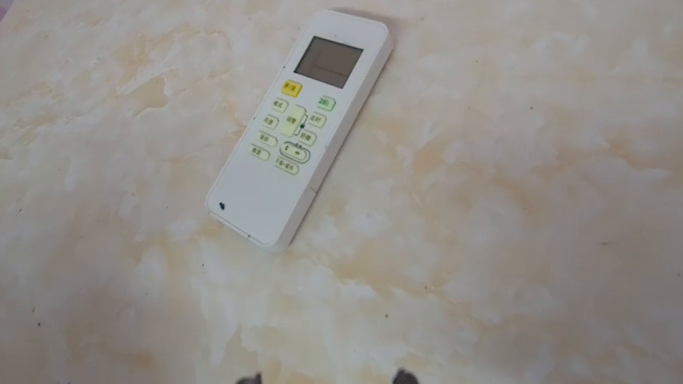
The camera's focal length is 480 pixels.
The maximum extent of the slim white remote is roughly 0.130 m.
